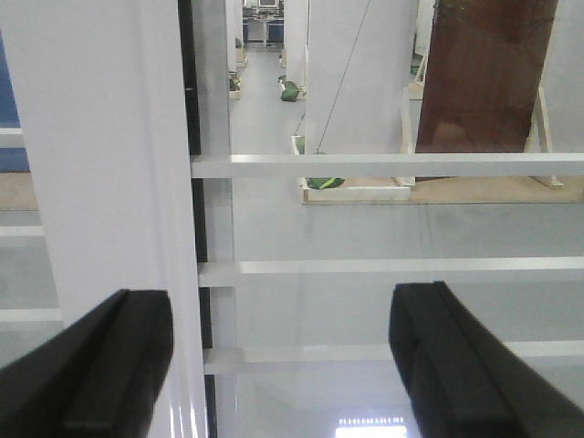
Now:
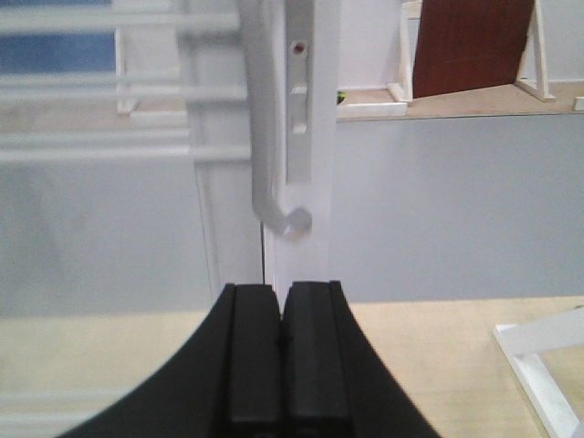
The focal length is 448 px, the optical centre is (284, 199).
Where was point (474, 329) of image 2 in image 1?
out of view
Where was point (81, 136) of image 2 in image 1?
out of view
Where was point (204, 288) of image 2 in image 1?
out of view
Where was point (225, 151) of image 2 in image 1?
hidden
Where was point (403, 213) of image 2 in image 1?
hidden
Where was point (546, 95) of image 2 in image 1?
[554, 182]
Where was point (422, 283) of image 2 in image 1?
hidden
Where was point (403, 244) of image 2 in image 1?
hidden
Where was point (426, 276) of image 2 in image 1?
hidden
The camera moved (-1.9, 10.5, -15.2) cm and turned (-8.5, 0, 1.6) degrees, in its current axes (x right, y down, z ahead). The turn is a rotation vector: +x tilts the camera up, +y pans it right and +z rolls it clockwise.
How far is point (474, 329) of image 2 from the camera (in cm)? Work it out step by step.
Match in image 1: out of view, so can't triangulate
Estimated depth ≈ 127.9 cm
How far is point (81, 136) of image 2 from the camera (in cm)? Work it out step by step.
Match in image 1: out of view, so can't triangulate
Estimated depth ≈ 46.4 cm
